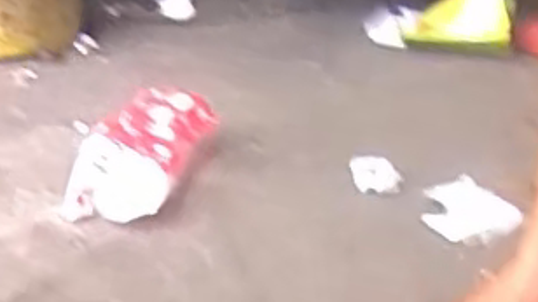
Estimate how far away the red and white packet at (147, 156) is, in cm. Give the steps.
Edge pixels: (166, 89), (75, 222)
Real size ≈ 18.8 cm
Size in the image = √((166 − 75)² + (222 − 89)²) = 161 px
Focal length ≈ 1040 px
Depth = focal length × real size / size in the image = 1040 × 18.8 / 161 = 121.4 cm
